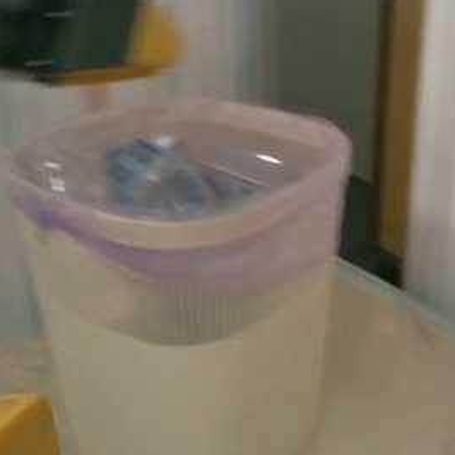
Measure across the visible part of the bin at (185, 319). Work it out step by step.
Actual size ≈ 24.3 cm
Opposite edges: (38, 292), (325, 328)
Size in pixels = √((325 − 38)² + (328 − 292)²) = 289 px
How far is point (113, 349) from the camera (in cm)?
51.6
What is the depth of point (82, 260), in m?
0.490
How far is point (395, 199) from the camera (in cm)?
99.6
